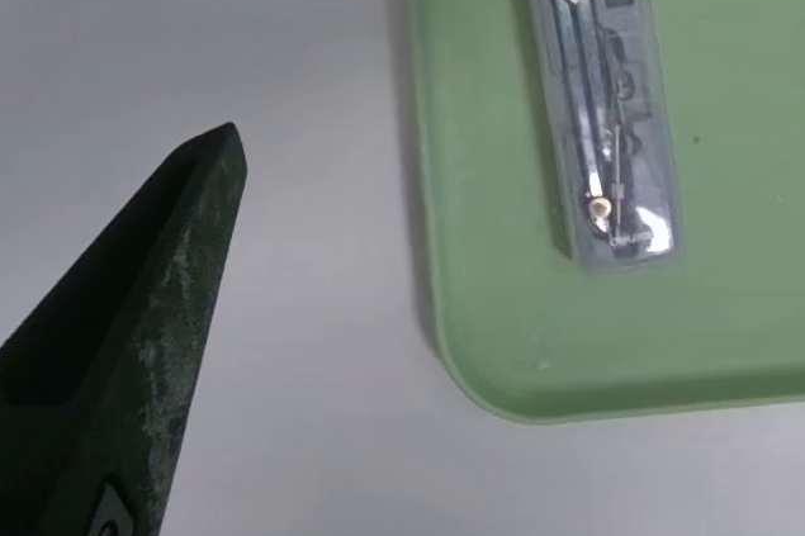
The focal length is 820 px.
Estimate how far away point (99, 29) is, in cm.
25.4
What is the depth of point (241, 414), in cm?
27.1
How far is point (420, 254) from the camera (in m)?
0.266
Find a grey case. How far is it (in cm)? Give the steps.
Position in the image: (597, 61)
Opposite edges: (539, 68), (655, 50)
Apparent size = √((655 − 539)² + (68 − 50)²) = 117 px
True size ≈ 3.6 cm
Distance from the camera = focal length × true size / apparent size = 820 × 3.6 / 117 = 25.2 cm
